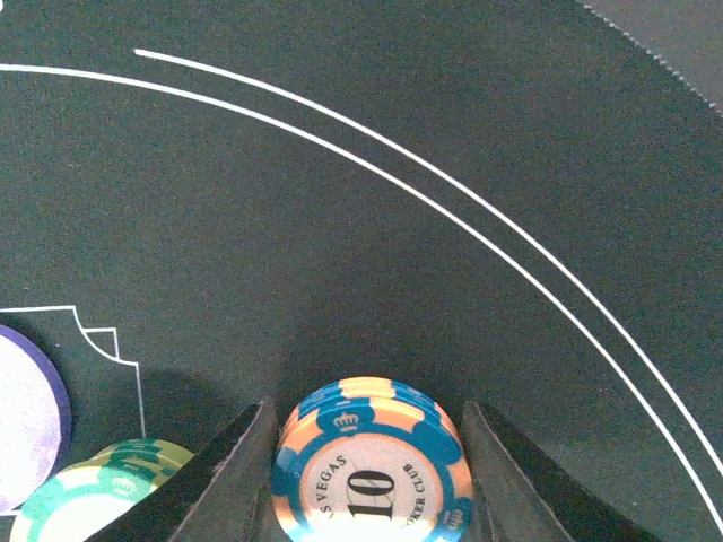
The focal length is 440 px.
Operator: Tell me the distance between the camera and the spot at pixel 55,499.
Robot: 89 mm or so.
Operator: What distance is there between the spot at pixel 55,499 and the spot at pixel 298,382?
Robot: ~54 mm
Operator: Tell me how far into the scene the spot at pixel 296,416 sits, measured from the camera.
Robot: 94 mm, roughly.
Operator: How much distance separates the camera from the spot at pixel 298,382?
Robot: The depth is 103 mm.
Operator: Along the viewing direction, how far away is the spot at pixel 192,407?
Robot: 104 mm from the camera.
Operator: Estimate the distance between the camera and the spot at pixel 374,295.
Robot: 100 mm, roughly.
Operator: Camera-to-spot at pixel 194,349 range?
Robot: That's 103 mm.
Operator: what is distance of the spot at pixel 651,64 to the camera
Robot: It's 94 mm away.
